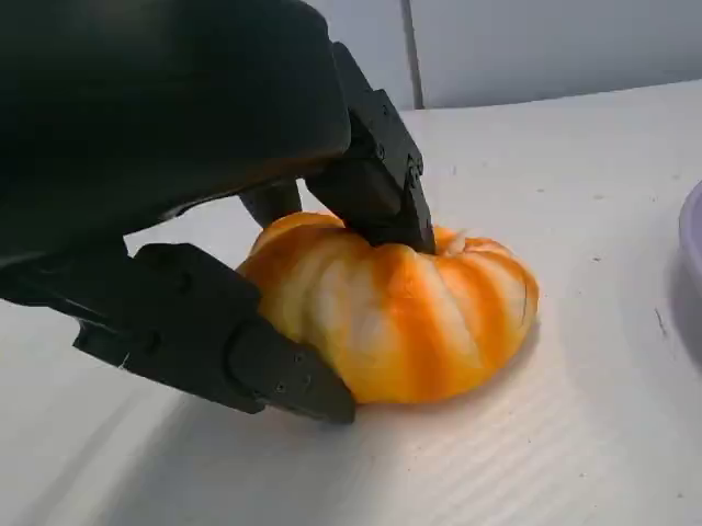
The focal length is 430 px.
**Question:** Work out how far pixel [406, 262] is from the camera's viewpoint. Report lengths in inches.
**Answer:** 5.3

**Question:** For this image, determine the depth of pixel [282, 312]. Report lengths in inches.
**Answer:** 5.1

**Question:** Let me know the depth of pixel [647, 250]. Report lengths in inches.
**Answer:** 7.4

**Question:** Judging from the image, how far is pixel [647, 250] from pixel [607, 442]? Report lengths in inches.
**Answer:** 4.1

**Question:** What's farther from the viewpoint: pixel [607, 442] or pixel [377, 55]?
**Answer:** pixel [377, 55]

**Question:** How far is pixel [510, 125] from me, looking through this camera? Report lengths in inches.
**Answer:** 14.3

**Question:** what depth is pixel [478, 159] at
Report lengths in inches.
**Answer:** 12.4

